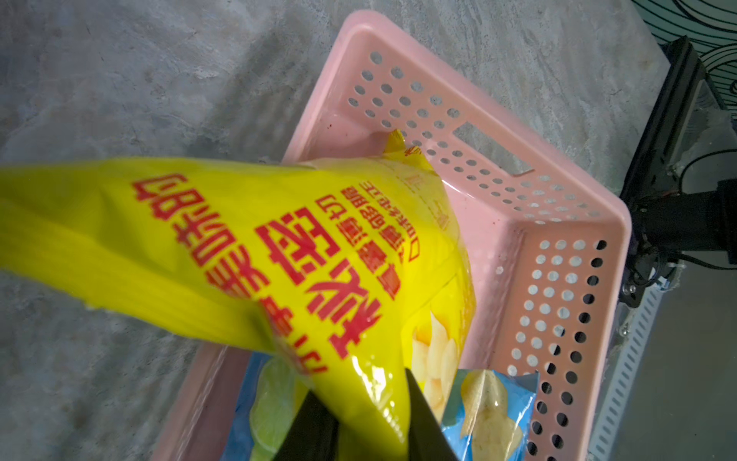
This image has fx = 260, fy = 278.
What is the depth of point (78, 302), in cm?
15.7
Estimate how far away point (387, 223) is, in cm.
8.4
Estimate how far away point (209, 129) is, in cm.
18.4
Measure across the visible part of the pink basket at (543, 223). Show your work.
Actual size ≈ 27.4 cm
Edge pixels: (335, 40), (604, 363)
Size in the image = √((604 − 335)² + (363 − 40)²) = 420 px
